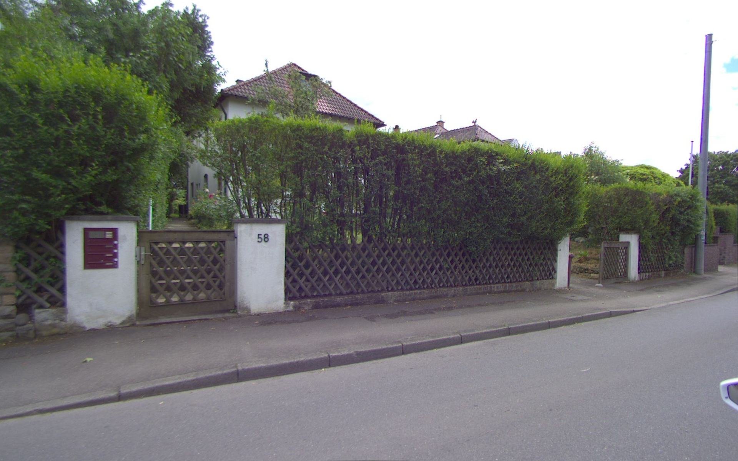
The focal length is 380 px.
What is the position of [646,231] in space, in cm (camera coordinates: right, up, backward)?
(894, 8, -1233)

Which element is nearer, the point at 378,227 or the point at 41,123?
the point at 41,123

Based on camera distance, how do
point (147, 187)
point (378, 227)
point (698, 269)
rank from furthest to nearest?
point (698, 269) → point (378, 227) → point (147, 187)

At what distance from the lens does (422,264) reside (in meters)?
7.60

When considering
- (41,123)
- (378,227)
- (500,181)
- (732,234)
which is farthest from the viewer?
(732,234)

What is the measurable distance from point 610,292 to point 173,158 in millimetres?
11009

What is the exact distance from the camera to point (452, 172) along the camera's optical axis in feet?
24.4

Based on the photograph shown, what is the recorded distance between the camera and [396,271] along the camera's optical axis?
7024mm

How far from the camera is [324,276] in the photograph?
6302 mm

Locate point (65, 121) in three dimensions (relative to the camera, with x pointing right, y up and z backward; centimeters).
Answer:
(-356, 125, -439)

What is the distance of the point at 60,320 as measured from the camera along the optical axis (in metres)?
4.63

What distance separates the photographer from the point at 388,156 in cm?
645

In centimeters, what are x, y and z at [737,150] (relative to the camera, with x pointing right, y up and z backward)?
(4258, 928, -4403)

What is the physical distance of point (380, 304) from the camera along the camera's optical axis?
22.5ft

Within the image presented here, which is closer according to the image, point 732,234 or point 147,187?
point 147,187

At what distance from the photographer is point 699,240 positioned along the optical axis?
15041 millimetres

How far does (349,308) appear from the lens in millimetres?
6515

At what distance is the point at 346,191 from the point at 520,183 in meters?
3.84

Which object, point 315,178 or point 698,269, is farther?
point 698,269

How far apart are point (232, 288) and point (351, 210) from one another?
86.0 inches

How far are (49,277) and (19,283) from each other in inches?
11.9

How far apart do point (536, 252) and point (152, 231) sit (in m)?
8.95

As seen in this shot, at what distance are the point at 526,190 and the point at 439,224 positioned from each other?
80.9 inches
